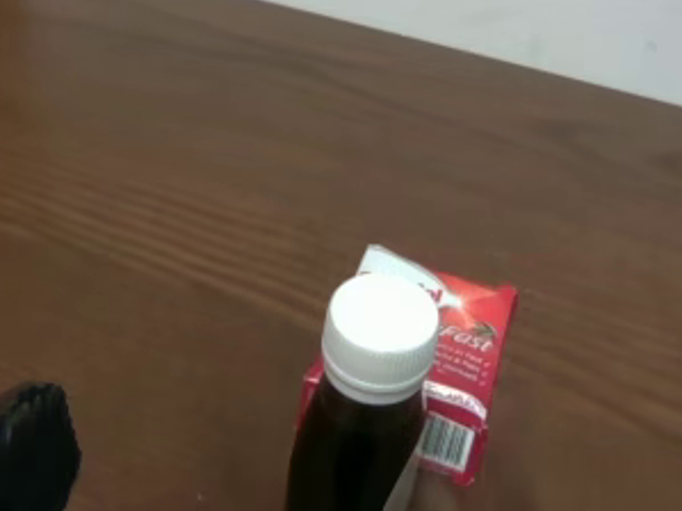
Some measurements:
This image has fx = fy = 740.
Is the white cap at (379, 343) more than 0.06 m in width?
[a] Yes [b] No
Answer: b
